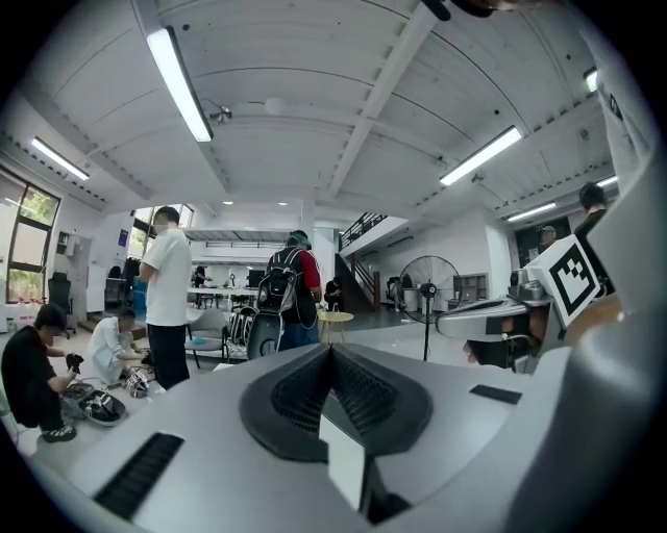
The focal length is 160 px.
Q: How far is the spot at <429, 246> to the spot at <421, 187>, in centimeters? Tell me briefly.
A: The spot at <421, 187> lies at a distance from the spot at <429, 246> of about 219.6cm.
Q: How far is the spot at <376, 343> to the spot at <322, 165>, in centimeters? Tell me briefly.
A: The spot at <322, 165> lies at a distance from the spot at <376, 343> of about 326.3cm.
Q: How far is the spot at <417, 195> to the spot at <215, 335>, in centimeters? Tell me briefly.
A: The spot at <215, 335> lies at a distance from the spot at <417, 195> of about 404.7cm.
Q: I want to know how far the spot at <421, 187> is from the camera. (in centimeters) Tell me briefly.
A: The spot at <421, 187> is at a depth of 249.3cm.
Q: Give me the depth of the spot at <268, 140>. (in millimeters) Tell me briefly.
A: The spot at <268, 140> appears at a camera distance of 1583mm.
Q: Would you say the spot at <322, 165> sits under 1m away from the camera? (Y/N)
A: N.
